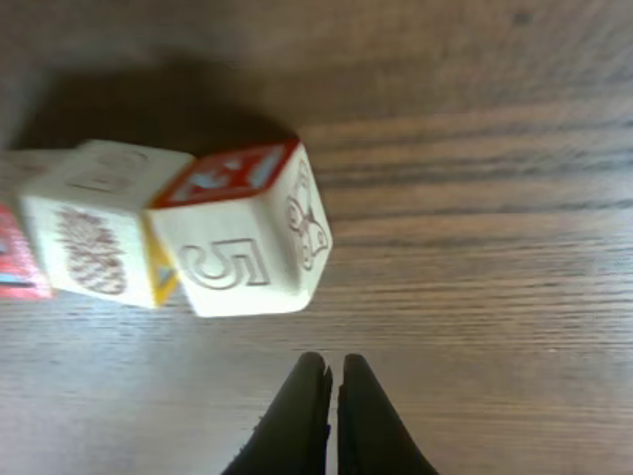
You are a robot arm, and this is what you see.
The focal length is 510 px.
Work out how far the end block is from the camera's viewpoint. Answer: 10.7 cm
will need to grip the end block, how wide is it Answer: 4.0 cm
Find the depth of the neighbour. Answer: 11.6 cm
